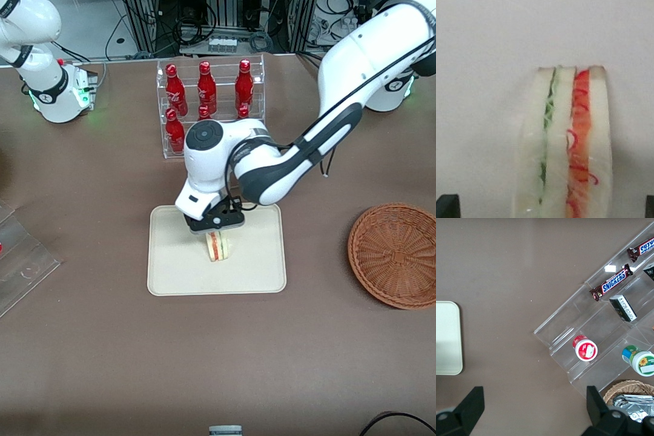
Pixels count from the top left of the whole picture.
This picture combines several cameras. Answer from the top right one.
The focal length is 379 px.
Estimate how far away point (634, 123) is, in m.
0.27
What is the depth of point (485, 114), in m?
0.26
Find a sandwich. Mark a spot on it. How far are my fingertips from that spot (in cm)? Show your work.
Where the fingertips would meet: pixel (555, 205), depth ≈ 16.3 cm
Sandwich: pixel (562, 177), depth ≈ 19.7 cm
Ahead = object depth - fingertip depth = 19.7 - 16.3 = 3.4 cm
Right of the fingertips ≈ 0.1 cm
Down from the fingertips ≈ -0.4 cm
Straight-line distance = sqrt(ahead^2 + right^2 + down^2) = sqrt(3.4^2 + 0.1^2 + (-0.4)^2) = 3.4 cm
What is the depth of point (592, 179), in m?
0.20
